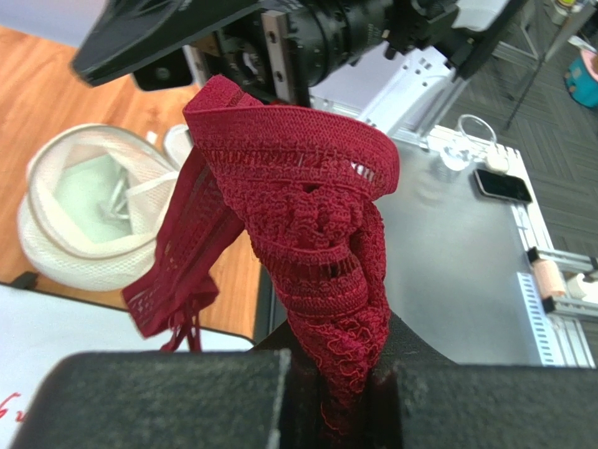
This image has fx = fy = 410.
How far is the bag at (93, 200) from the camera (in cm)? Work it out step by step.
Actual span ≈ 18.8 cm
Edge pixels: (70, 285), (114, 127)
Span in the image = sqrt((114 - 70)^2 + (285 - 127)^2) = 164 px
Distance = focal length * actual span / span in the image = 410 * 18.8 / 164 = 47.0 cm
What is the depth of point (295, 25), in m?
0.213
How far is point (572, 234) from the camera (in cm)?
232.2
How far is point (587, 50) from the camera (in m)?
3.469
